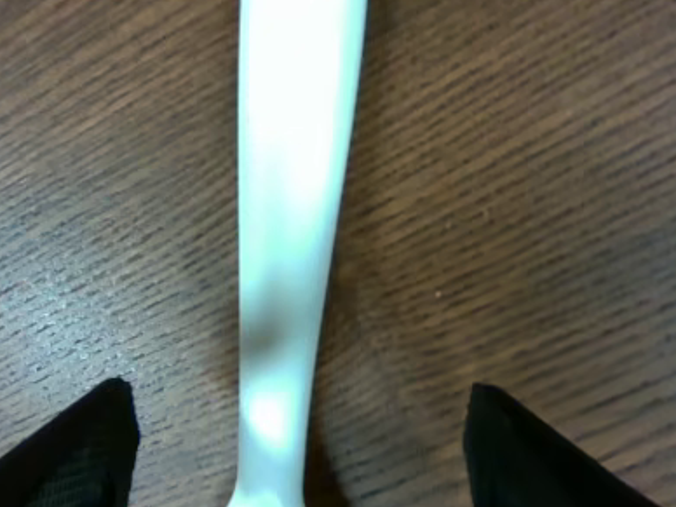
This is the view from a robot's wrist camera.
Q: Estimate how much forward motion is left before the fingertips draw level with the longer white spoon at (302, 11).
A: Still 0.9 in.
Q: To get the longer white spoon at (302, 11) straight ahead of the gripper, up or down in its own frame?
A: Move the gripper up.
